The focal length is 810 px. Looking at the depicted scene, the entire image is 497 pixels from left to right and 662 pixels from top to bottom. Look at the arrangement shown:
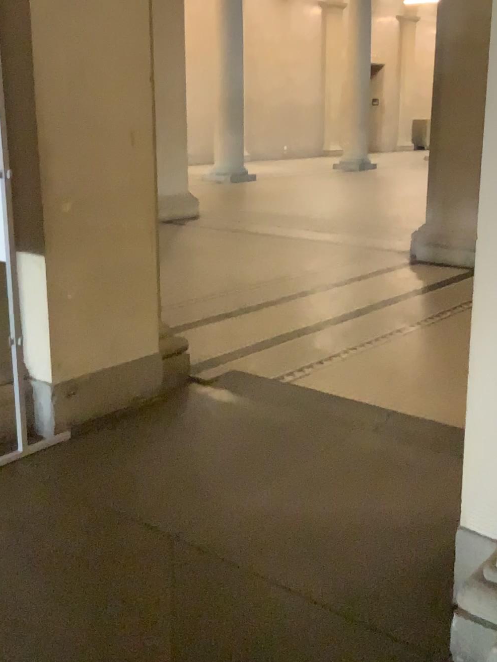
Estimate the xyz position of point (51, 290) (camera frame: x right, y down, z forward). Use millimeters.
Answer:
(-753, -158, 3112)

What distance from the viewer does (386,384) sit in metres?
3.81

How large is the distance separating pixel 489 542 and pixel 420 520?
0.58 m

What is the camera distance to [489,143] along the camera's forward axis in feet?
6.35

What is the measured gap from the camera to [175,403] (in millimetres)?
3648

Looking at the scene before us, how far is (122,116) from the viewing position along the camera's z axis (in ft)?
10.7

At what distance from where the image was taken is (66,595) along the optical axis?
222 centimetres

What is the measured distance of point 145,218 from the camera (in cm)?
340

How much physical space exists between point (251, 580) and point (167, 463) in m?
0.84

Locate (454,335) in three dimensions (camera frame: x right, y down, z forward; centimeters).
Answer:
(116, 2, 448)

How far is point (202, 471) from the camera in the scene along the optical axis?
9.73 ft

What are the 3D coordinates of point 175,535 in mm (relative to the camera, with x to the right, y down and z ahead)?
(-221, 621, 2514)

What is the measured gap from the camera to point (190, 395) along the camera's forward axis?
147 inches

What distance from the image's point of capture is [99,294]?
10.9 feet

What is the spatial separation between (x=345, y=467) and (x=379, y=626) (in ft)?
3.07
